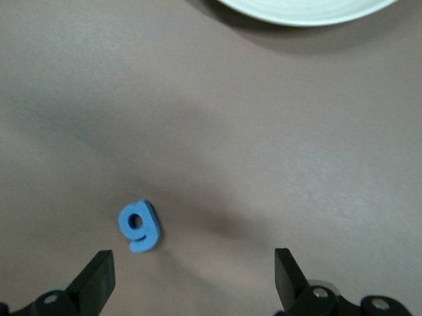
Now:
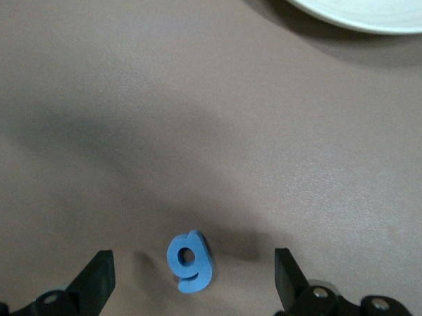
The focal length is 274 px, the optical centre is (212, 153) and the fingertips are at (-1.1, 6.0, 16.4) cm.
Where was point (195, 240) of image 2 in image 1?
[143, 207]
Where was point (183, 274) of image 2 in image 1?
[133, 236]
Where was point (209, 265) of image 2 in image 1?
[155, 228]
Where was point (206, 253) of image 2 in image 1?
[153, 218]
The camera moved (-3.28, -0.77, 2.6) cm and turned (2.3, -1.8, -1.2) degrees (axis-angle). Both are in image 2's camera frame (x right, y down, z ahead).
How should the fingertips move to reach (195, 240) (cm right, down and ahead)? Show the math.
In image 1: (143, 207)
Lens distortion: small
Without the rotation = (143, 207) rotated by (-2.3, 1.8, 1.2) degrees = (150, 217)
Parallax in x = 150 - 195 = -45 px
Pixels from centre = 150 - 212 = -62 px
Depth = (focal length * move right - pixels from centre * move ahead) / parallax = (274 * (-3.28) - (-62) * 2.6) / (-45) = (-898.72 - (-161.2)) / (-45) = -737.52 / (-45) = 16.4 cm
Right of the camera = (x - centre x) * depth / focal length = (195 - 212) * 16.4 / 274 = -1.0 cm
Down from the camera = (y - centre y) * depth / focal length = (240 - 153) * 16.4 / 274 = 5.2 cm
Offset = (right, down, depth) - fingertips = (-1.0, 5.2, 16.4) - (-1.1, 6.0, 16.4) = (0.1, -0.8, 0.0) cm
Is that point where the fingertips would close? yes
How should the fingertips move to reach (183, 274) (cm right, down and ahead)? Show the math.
In image 1: (133, 236)
Lens distortion: small
Without the rotation = (133, 236) rotated by (-2.3, 1.8, 1.2) degrees = (139, 246)
Parallax in x = 139 - 183 = -44 px
Pixels from centre = 139 - 212 = -73 px
Depth = (focal length * move right - pixels from centre * move ahead) / parallax = (274 * (-3.28) - (-73) * 2.6) / (-44) = (-898.72 - (-189.8)) / (-44) = -708.92 / (-44) = 16.1 cm
Right of the camera = (x - centre x) * depth / focal length = (183 - 212) * 16.1 / 274 = -1.7 cm
Down from the camera = (y - centre y) * depth / focal length = (274 - 153) * 16.1 / 274 = 7.1 cm
Offset = (right, down, depth) - fingertips = (-1.7, 7.1, 16.1) - (-1.1, 6.0, 16.4) = (-0.6, 1.1, -0.3) cm
Is that point where the fingertips would close? maybe
